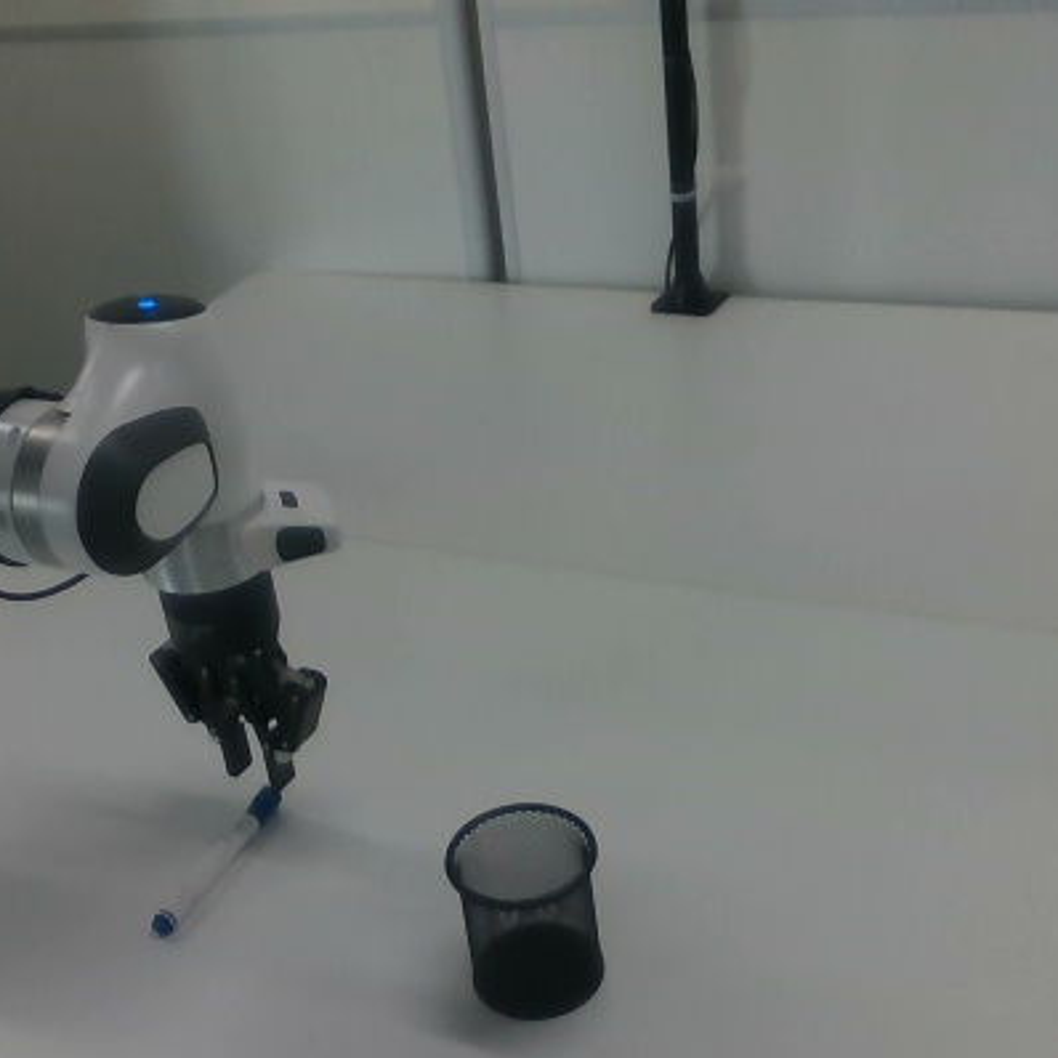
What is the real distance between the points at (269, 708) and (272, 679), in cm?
3.6
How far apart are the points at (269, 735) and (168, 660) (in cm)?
9.1
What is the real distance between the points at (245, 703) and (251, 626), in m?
0.065
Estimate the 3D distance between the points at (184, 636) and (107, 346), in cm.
20.8
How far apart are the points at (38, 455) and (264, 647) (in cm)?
22.6
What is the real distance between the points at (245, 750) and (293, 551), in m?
0.194
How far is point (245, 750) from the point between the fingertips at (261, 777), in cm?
2.3
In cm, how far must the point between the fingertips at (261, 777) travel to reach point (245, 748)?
2.4
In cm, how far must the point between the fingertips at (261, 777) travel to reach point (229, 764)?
2.5
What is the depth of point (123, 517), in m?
0.893
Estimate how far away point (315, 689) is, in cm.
107.2
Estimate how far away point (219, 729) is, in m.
1.129
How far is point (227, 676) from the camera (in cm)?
107.8
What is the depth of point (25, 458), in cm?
89.6
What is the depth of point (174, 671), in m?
1.120
